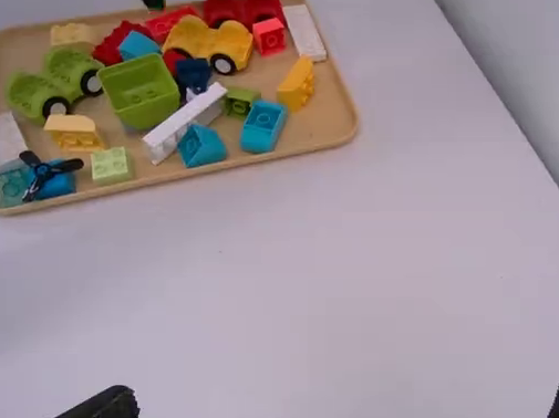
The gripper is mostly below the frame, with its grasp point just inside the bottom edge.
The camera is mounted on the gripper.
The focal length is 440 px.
Give the end-effector-frame move to the yellow block near column 294, row 92, all three parts.
A: left 0.05m, up 0.02m, forward 0.41m
B: right 0.05m, up 0.02m, forward 0.41m
C: right 0.05m, down 0.02m, forward 0.41m
D: left 0.05m, down 0.02m, forward 0.41m
=> A
The wooden tray near column 327, row 123 closer than 0.7m to the fingertips?
A: No
B: Yes
=> B
